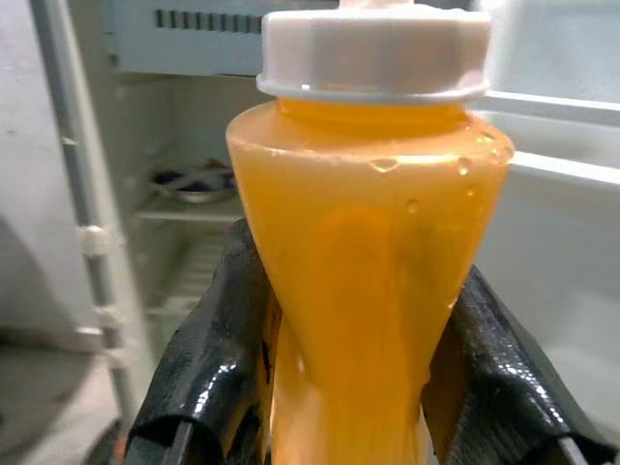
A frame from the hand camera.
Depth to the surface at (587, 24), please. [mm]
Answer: Around 322 mm.
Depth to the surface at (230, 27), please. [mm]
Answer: Around 488 mm.
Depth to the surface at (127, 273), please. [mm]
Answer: Around 561 mm.
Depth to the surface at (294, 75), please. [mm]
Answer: Around 62 mm.
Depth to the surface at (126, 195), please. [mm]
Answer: Around 548 mm.
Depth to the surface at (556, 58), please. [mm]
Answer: Around 337 mm.
